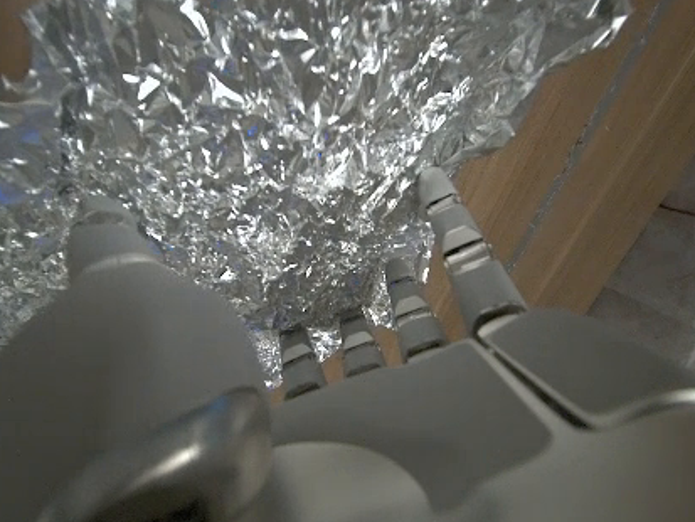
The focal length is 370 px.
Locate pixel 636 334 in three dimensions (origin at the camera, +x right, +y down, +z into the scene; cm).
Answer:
(37.6, 9.0, 52.3)

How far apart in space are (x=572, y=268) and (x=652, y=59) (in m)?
0.203

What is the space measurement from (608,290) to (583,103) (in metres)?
0.325

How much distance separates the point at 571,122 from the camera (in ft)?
1.083

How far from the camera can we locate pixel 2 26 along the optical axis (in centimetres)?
11.4

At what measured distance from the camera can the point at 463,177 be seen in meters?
0.287

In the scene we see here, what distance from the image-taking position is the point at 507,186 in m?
0.322

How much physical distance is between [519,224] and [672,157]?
0.263m

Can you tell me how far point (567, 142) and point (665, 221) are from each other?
0.286 meters

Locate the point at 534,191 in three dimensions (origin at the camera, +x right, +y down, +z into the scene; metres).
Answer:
(0.162, -0.056, 0.347)

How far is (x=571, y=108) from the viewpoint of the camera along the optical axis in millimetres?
321

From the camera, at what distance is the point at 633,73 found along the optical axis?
1.141ft

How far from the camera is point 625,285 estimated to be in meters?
0.543

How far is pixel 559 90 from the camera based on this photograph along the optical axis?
0.990ft

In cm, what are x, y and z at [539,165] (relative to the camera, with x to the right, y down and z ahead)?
(15.9, -7.3, 33.3)

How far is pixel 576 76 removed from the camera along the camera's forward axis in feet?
1.006
